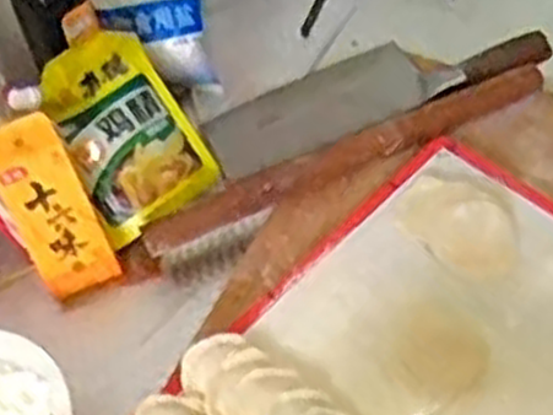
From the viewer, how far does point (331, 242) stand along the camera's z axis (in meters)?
0.786

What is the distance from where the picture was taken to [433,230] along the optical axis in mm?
773

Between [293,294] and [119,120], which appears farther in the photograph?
[119,120]

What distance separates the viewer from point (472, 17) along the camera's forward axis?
1013 mm

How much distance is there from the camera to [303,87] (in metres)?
0.937

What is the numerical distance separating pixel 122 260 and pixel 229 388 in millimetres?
179

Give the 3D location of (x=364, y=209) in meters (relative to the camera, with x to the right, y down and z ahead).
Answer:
(0.074, 0.001, 0.823)

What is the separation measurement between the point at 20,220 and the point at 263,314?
8.11 inches

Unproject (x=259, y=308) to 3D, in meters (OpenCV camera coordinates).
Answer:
(-0.013, 0.077, 0.759)

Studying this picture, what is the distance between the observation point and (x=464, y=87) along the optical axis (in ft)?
2.842

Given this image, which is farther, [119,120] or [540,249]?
[119,120]

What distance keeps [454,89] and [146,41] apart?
285 millimetres

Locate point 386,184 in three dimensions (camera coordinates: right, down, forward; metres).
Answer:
(0.093, -0.019, 0.826)

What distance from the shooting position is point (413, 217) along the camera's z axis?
781 millimetres

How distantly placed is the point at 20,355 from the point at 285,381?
7.88 inches

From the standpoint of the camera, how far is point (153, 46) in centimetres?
90.7

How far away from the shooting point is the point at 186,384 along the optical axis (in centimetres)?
71.0

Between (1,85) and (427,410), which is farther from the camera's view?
(1,85)

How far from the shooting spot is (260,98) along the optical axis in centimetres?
94.4

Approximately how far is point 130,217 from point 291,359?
0.202m

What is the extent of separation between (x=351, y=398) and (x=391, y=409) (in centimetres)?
3.0
